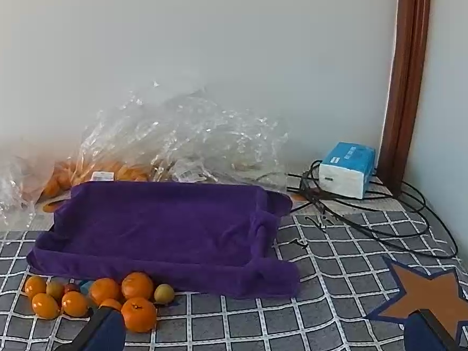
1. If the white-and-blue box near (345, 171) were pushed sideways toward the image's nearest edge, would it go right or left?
right
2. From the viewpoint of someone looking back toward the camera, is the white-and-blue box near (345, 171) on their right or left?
left
